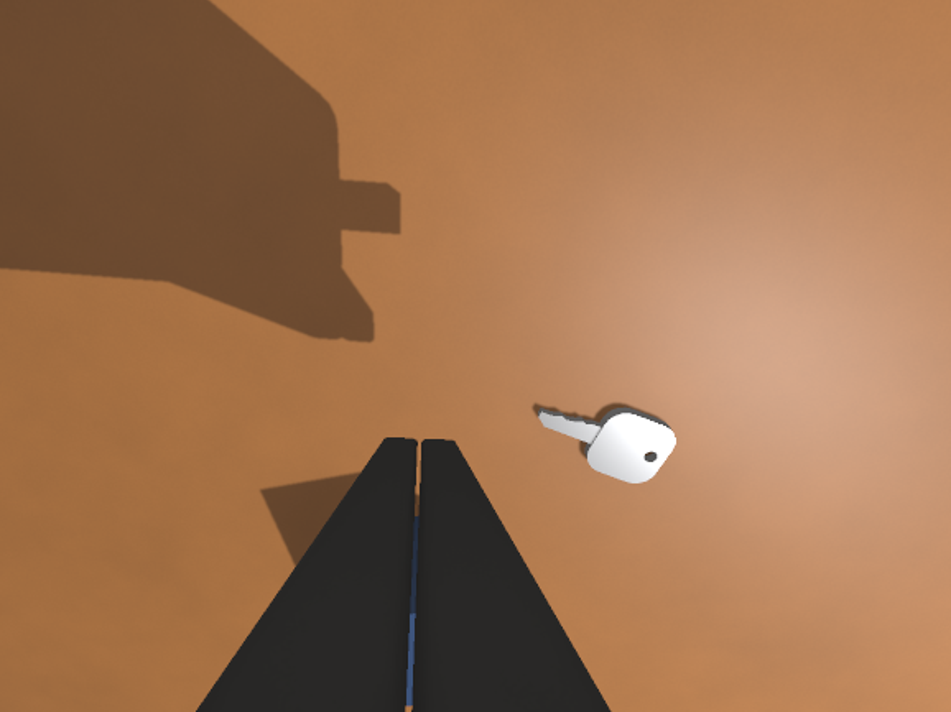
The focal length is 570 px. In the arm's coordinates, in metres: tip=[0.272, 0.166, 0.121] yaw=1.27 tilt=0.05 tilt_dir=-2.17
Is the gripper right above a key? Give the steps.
Key: at (617, 441)
Spot straight below the gripper: (428, 378)
Gap right in the picture ≈ 0.058 m
Gap up in the picture ≈ -0.016 m
Picture right, in the arm's axes = (cos(yaw), sin(yaw)) = (cos(1.27), sin(1.27)) = (0.296, 0.955)
Picture up, in the arm's axes = (-sin(yaw), cos(yaw)) = (-0.955, 0.296)
Move = gap right × picture right + gap up × picture up = 0.058 × (0.296, 0.955) + (-0.016) × (-0.955, 0.296) = (0.032, 0.051) m
New position = tip + move = (0.272, 0.166) + (0.032, 0.051) = (0.304, 0.217) m
Distance to move = √(0.032² + 0.051²) = 0.060 m
Lined up (within 0.02 m)? 0.060 ≥ 0.02, so no
